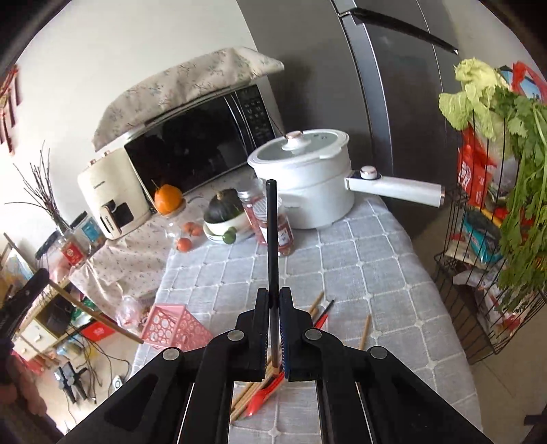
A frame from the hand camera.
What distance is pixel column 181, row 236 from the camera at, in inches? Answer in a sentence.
From the viewpoint of this photo, pixel column 181, row 236 is 22.5 inches away.
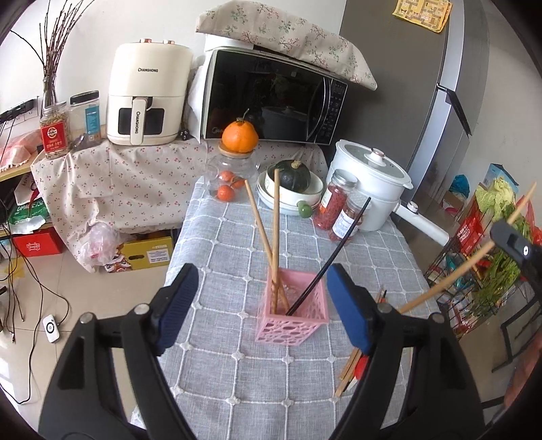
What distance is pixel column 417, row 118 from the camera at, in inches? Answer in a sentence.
From the viewpoint of this photo, pixel column 417, row 118 is 20.2 inches away.
